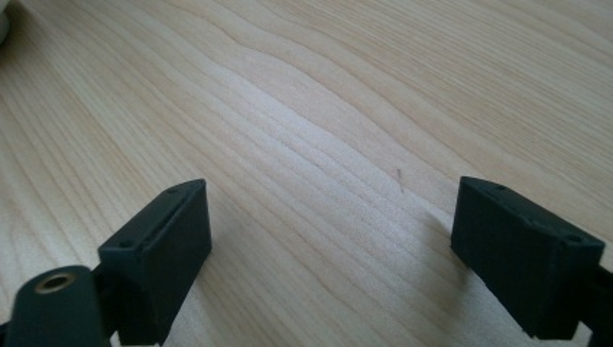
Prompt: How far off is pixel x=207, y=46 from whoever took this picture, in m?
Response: 0.145 meters

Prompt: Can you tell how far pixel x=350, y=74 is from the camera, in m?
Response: 0.137 meters

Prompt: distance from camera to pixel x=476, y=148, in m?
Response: 0.119 meters

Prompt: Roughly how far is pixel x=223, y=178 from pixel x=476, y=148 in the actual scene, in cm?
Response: 9.5 centimeters

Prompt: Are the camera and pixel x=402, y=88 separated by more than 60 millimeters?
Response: Yep

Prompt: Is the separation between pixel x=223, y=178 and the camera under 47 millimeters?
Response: Nope

